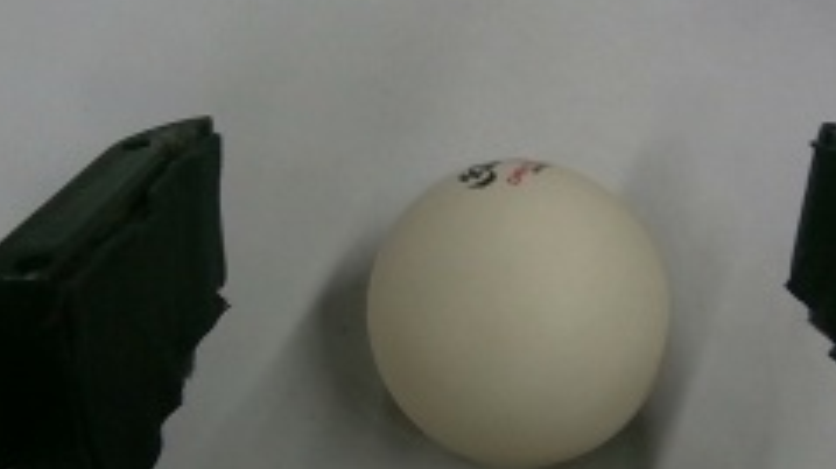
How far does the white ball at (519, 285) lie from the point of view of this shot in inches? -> 3.4in
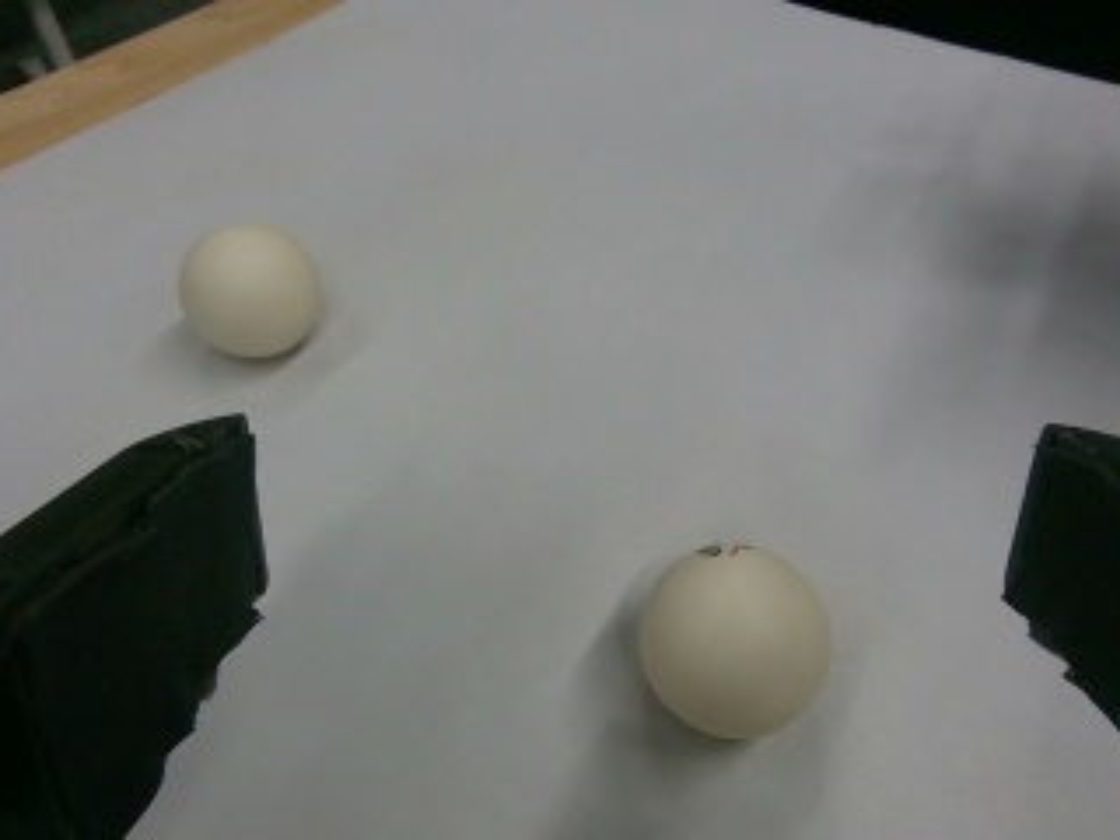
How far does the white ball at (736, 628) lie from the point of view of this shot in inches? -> 5.8in
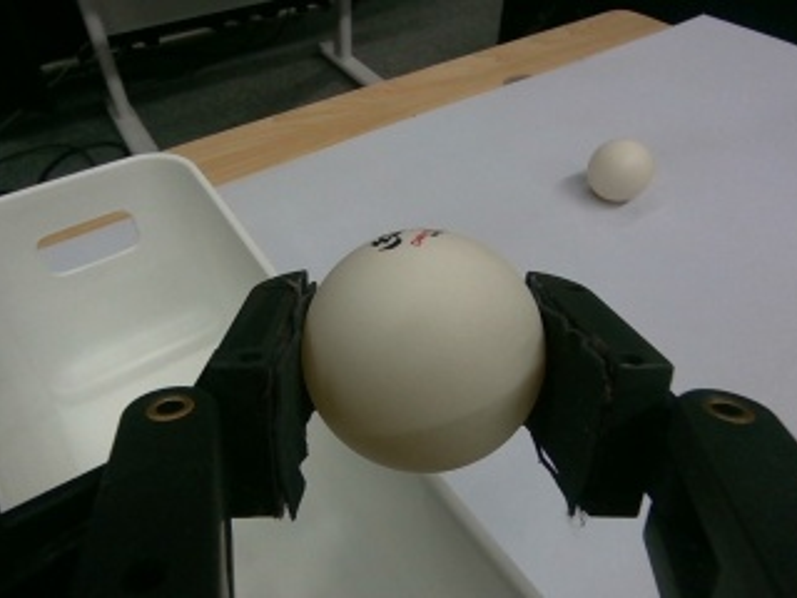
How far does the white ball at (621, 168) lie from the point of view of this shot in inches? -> 13.4in
